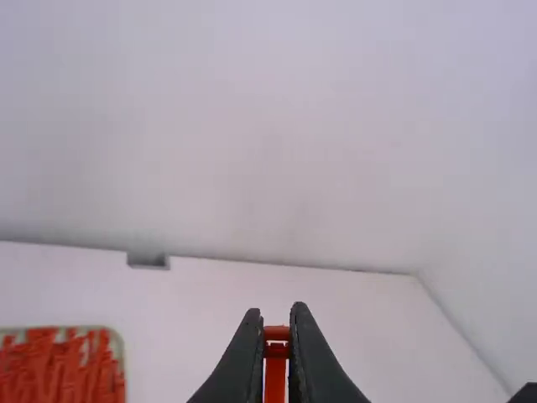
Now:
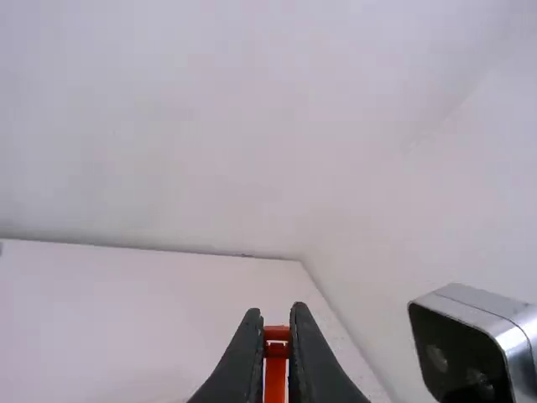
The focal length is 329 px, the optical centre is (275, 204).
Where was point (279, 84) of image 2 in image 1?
[389, 100]
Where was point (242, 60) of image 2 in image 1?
[355, 83]
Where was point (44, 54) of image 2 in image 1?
[199, 105]
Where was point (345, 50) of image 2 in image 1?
[456, 57]
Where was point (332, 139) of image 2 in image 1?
[444, 148]
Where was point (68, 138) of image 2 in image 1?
[212, 170]
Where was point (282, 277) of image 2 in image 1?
[394, 292]
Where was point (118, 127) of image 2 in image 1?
[249, 156]
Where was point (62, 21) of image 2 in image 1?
[213, 77]
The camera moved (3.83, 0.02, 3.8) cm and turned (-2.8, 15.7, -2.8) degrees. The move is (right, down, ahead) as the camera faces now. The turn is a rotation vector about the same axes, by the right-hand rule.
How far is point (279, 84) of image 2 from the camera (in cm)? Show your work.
Same point in image 1: (389, 100)
Lens distortion: small
Corrected for the turn = (389, 100) rotated by (2.8, -15.7, 2.8) degrees = (301, 92)
Disparity in x = 301 − 279 = 22 px
Pixels from centre = 301 − 275 = 26 px
Depth = (focal length × move right − pixels from centre × move ahead) ÷ disparity = (329 × 3.83 − 26 × 3.8) ÷ 22 = (1260.07 − 98.8) ÷ 22 = 1161.27 ÷ 22 = 52.8 cm
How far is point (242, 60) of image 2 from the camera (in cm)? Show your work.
Same point in image 1: (355, 83)
Lens distortion: small
Corrected for the turn = (355, 83) rotated by (2.8, -15.7, 2.8) degrees = (270, 70)
Disparity in x = 270 − 242 = 28 px
Pixels from centre = 270 − 275 = -5 px
Depth = (focal length × move right − pixels from centre × move ahead) ÷ disparity = (329 × 3.83 − (-5) × 3.8) ÷ 28 = (1260.07 − (-19)) ÷ 28 = 1279.07 ÷ 28 = 45.7 cm
